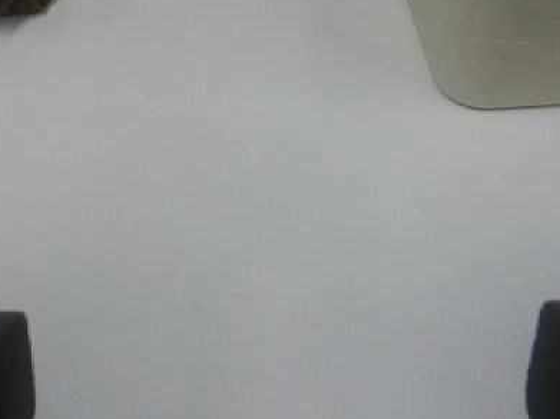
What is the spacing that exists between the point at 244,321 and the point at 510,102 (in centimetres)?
22.4

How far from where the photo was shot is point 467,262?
0.394 metres

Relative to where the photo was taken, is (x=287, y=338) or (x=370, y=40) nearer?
(x=287, y=338)

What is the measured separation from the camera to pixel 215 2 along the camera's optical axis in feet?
1.695

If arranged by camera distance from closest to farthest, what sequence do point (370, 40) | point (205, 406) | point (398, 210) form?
1. point (205, 406)
2. point (398, 210)
3. point (370, 40)

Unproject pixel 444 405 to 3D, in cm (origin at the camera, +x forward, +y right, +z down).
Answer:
(34.8, 7.8, 9.3)

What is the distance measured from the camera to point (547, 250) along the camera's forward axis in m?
0.400

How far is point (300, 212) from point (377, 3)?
0.654ft

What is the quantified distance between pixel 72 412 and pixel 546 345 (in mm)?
275

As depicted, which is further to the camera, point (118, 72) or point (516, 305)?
point (118, 72)

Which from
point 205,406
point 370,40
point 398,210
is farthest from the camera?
point 370,40

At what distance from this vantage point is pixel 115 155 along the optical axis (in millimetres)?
430

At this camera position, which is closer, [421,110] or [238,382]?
[238,382]

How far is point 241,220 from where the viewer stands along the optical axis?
0.406 m

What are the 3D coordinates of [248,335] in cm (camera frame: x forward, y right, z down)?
(36.6, -1.6, 6.3)

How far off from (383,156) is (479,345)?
12.8cm

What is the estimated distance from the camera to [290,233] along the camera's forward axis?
1.319ft

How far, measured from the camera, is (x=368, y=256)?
1.294 ft

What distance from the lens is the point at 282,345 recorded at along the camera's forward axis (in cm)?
36.3

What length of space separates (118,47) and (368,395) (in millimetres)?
286

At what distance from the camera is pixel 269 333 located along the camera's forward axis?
366mm

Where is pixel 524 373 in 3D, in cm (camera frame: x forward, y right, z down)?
(35.9, 12.0, 8.0)

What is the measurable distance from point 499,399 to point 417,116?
0.185 meters
